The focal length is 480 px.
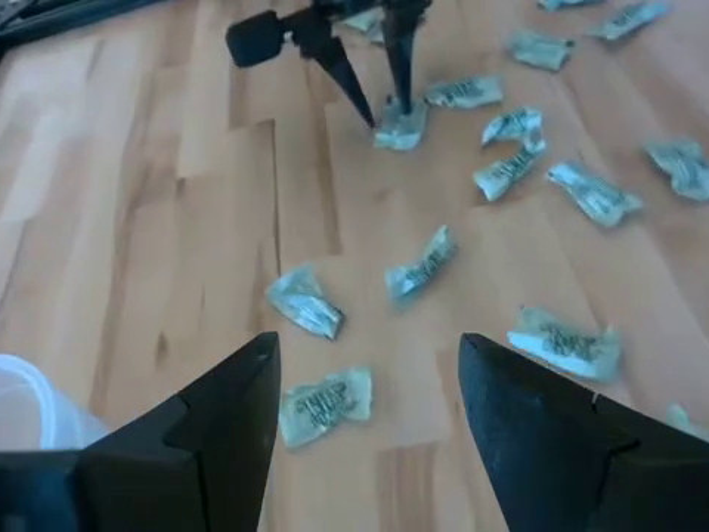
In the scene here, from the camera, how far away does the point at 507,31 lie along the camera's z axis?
1.333 feet

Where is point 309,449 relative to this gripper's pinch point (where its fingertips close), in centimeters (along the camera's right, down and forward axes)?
(-2.8, 7.8, 14.3)

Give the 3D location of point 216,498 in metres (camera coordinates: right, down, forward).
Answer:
(-0.019, 0.031, 0.063)

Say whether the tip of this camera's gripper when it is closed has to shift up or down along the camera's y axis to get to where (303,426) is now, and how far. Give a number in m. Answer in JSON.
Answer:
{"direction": "down", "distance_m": 0.067}

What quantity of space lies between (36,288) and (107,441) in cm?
36.8

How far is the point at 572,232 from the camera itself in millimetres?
293

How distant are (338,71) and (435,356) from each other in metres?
0.213

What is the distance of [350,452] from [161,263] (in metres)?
0.196

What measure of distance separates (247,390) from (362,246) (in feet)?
0.806

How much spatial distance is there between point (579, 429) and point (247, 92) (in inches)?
16.98

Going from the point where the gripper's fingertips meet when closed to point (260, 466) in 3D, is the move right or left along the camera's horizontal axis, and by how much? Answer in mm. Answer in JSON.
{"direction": "left", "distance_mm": 21}

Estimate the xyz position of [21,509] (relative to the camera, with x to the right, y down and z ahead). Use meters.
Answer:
(-0.025, 0.018, 0.034)

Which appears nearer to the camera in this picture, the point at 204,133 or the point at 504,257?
the point at 504,257

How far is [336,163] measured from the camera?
0.365 metres

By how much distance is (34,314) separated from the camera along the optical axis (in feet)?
1.124

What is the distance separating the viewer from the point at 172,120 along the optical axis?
1.431 feet

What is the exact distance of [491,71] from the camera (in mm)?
385

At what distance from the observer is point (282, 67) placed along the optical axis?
44.5 centimetres

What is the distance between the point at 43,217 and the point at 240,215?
189mm

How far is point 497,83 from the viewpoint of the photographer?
14.77 inches

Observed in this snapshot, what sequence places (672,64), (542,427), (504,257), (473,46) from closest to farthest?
(542,427) → (504,257) → (672,64) → (473,46)

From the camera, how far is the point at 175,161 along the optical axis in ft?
1.327

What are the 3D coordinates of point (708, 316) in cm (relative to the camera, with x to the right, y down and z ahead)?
(18.0, 2.6, 25.2)

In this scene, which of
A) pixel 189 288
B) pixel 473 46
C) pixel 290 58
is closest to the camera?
pixel 189 288

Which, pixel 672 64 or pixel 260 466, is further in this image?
pixel 672 64

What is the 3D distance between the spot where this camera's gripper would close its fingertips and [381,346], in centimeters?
17.0

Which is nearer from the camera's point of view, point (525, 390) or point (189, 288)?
point (525, 390)
